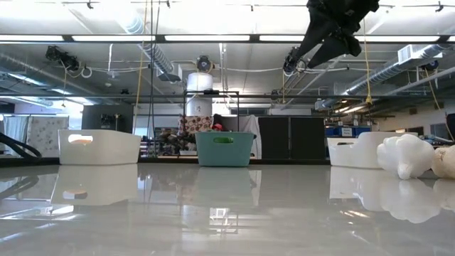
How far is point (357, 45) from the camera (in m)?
0.445
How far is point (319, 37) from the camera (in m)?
0.394
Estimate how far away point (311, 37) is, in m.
0.406
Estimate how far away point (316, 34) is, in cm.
39.9
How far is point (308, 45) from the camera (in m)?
0.411
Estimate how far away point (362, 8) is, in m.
0.390
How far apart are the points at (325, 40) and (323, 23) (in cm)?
7.3
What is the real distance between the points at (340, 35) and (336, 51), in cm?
3.3
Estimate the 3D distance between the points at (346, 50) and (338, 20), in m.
0.063
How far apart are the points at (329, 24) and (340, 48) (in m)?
0.081
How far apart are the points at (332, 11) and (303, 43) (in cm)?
7.0
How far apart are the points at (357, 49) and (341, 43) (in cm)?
3.8
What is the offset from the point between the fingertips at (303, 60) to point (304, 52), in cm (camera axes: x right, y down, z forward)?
-0.8, -0.7, -2.9
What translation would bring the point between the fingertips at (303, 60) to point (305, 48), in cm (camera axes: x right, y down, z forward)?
-0.8, -1.2, -3.2
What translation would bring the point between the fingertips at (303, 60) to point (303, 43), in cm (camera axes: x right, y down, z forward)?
-1.0, -2.3, -3.0
